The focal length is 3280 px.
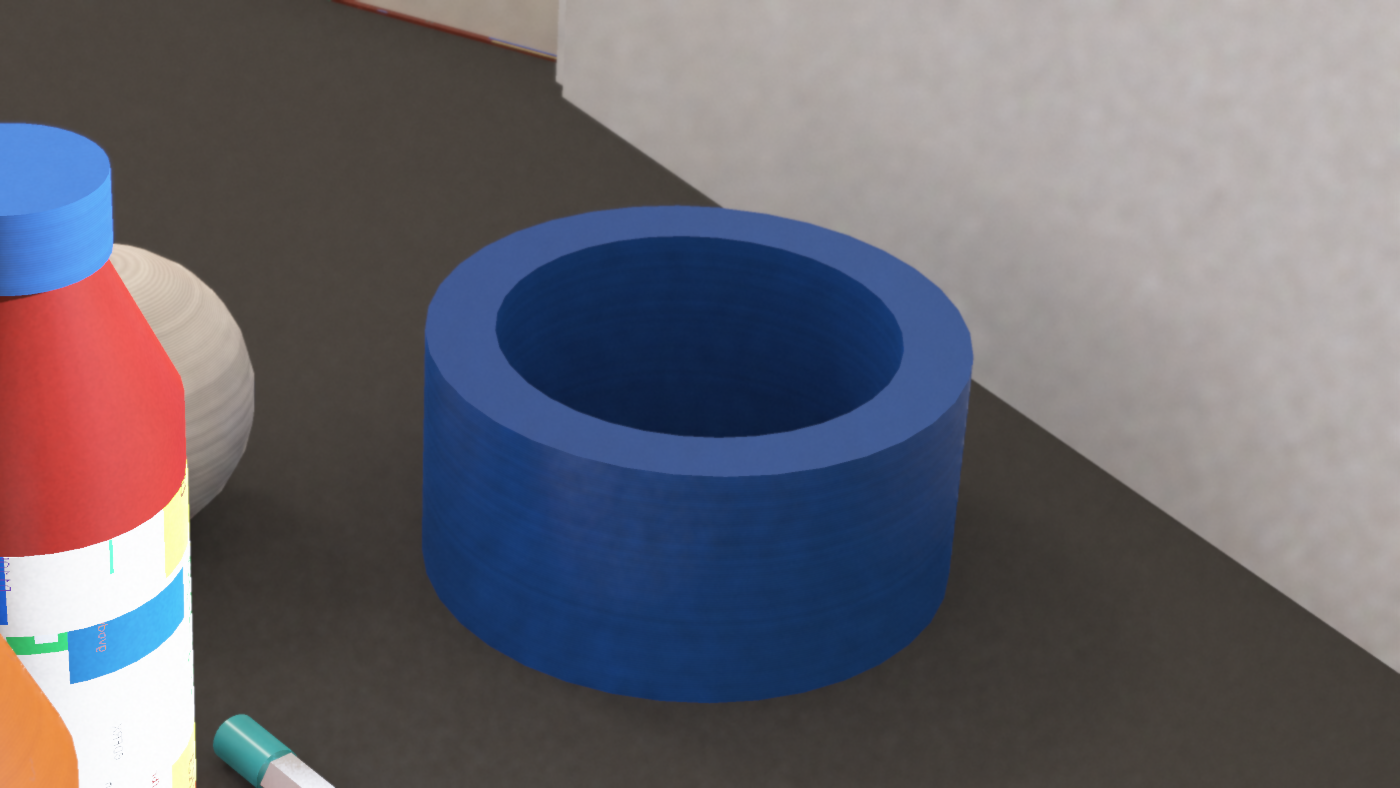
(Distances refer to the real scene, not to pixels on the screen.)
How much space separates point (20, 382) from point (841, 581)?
16.9 cm

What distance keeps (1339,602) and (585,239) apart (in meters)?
0.160

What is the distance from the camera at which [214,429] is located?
600 millimetres

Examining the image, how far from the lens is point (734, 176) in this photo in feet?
2.464

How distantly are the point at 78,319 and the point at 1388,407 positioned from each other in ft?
0.803

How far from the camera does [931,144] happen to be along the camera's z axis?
68.6cm

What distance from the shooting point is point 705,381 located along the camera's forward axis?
658mm

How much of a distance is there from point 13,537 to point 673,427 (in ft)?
0.678

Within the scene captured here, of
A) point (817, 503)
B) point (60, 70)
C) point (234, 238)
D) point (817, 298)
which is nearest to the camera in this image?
point (817, 503)

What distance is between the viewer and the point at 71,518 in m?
0.482

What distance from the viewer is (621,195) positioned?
760 millimetres

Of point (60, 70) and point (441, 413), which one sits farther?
point (60, 70)

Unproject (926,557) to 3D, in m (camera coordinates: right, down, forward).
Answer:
(0.042, 0.030, 0.603)

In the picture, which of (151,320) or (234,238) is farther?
(234,238)

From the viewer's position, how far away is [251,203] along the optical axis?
0.747m

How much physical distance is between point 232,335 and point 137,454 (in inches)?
4.93

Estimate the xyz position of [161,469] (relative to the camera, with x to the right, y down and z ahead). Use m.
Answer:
(-0.081, 0.011, 0.492)

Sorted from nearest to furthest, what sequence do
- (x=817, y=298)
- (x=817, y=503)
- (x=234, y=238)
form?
(x=817, y=503), (x=817, y=298), (x=234, y=238)

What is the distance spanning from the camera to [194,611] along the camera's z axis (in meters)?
0.605

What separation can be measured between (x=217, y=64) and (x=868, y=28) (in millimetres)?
193

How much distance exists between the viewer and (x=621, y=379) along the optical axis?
0.655 metres

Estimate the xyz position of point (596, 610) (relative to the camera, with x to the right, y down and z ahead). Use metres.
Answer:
(-0.018, 0.038, 0.583)

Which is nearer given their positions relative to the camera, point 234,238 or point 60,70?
point 234,238
